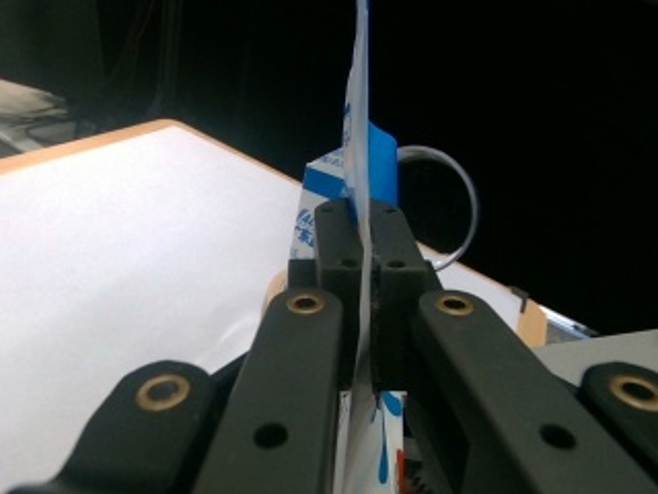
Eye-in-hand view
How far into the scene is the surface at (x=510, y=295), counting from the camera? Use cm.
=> 50.9 centimetres.
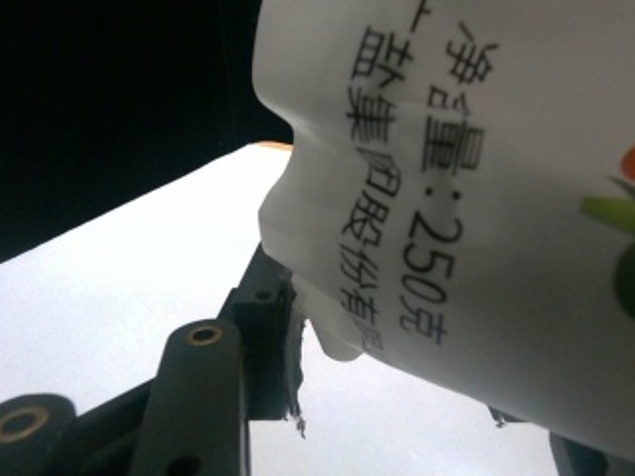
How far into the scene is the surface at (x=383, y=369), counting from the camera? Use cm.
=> 23.3 centimetres.
